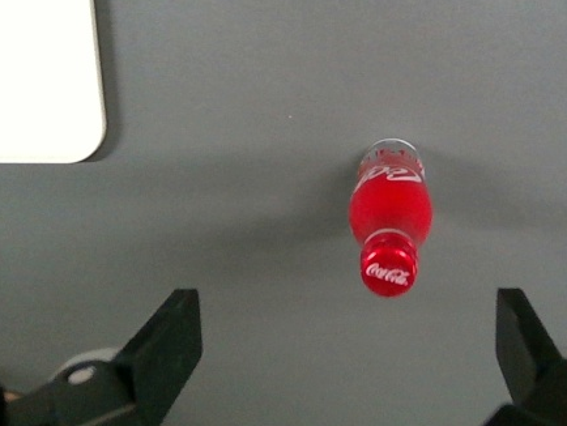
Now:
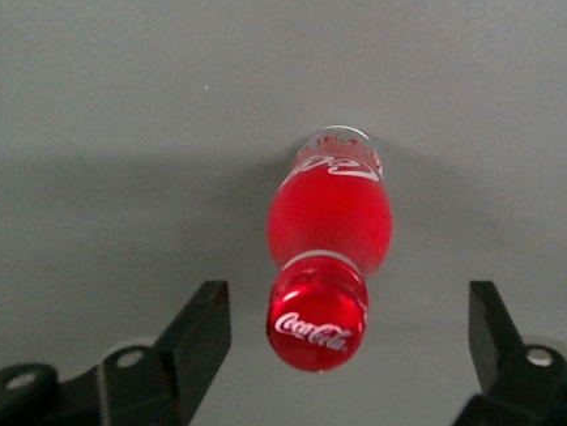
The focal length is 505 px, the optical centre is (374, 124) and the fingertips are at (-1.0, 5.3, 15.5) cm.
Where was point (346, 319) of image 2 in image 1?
[406, 266]
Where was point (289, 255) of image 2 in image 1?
[368, 232]
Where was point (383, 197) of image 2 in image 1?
[426, 195]
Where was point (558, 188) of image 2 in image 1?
[564, 175]
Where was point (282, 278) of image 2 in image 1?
[367, 245]
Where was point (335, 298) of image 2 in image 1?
[399, 254]
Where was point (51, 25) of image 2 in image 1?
[177, 78]
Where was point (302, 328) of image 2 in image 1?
[381, 272]
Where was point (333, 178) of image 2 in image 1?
[391, 183]
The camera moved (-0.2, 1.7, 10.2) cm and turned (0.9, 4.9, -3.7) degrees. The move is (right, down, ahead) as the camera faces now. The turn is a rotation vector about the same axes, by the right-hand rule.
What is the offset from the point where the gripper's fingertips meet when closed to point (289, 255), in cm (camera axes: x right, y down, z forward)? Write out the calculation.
In image 1: (368, 232)
Lens distortion: small
With the camera's turn undone = (368, 232) rotated by (-0.9, -4.9, 3.7) degrees = (317, 239)
Disparity in x = 317 − 289 = 28 px
Pixels from centre = 317 − 374 = -57 px
Depth = (focal length × move right − pixels from centre × move ahead) ÷ disparity = (505 × (-0.2) − (-57) × 10.2) ÷ 28 = (-101 − (-581.4)) ÷ 28 = 480.4 ÷ 28 = 17.2 cm
Right of the camera = (x − centre x) × depth ÷ focal length = (289 − 374) × 17.2 ÷ 505 = -2.9 cm
Down from the camera = (y − centre y) × depth ÷ focal length = (255 − 124) × 17.2 ÷ 505 = 4.5 cm
From the fingertips = (right, down, depth) − fingertips = (-2.9, 4.5, 17.2) − (-1.0, 5.3, 15.5) = (-1.9, -0.8, 1.7) cm
Would the fingertips close on that exact spot? no
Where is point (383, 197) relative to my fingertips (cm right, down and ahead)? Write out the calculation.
In image 1: (426, 195)
Lens distortion: small
With the camera's turn undone = (426, 195) rotated by (-0.9, -4.9, 3.7) degrees = (378, 205)
Disparity in y = 205 − 197 = 8 px, too small to triangulate
Estimated depth ≈ 20.9 cm
Right of the camera = (x − centre x) × depth ÷ focal length = (383 − 374) × 20.9 ÷ 505 = 0.4 cm
Down from the camera = (y − centre y) × depth ÷ focal length = (197 − 124) × 20.9 ÷ 505 = 3.0 cm
From the fingertips = (right, down, depth) − fingertips = (0.4, 3.0, 20.9) − (-1.0, 5.3, 15.5) = (1.4, -2.3, 5.4) cm
Would the fingertips close on that exact spot? no
